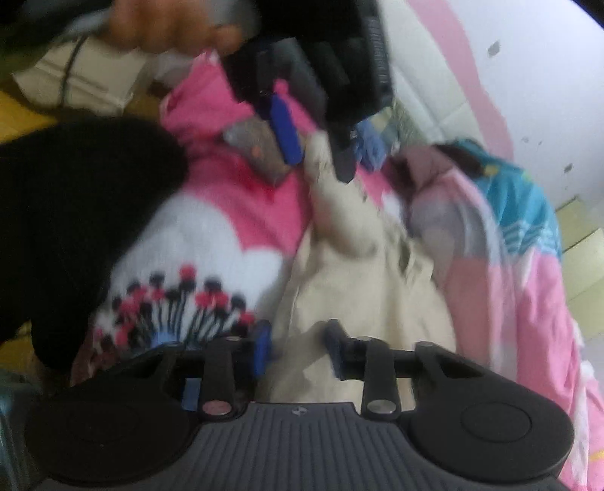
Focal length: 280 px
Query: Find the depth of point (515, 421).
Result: 4.5 cm
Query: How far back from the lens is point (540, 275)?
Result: 40.1 cm
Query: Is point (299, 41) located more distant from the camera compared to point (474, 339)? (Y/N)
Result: N
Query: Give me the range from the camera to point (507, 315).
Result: 39.3 cm
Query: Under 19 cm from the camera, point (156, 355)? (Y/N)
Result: Y
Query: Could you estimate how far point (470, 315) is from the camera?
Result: 43.9 cm
